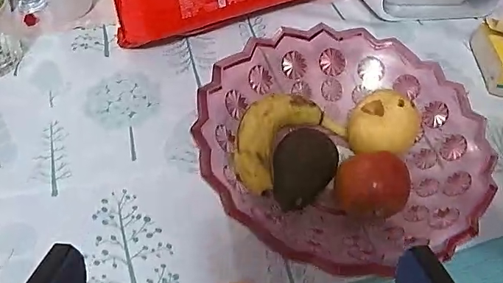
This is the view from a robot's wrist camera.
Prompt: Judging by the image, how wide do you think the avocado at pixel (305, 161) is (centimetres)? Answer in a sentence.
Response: The physical width of the avocado at pixel (305, 161) comes out to 7.2 cm.

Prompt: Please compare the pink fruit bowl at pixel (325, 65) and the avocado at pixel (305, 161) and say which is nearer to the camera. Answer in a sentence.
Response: Comparing the pink fruit bowl at pixel (325, 65) with the avocado at pixel (305, 161), the nearer to the camera is the avocado.

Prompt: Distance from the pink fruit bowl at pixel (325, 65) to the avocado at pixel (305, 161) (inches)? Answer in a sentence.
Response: A straight line from the avocado at pixel (305, 161) to the pink fruit bowl at pixel (325, 65) would be 5.6 in long.

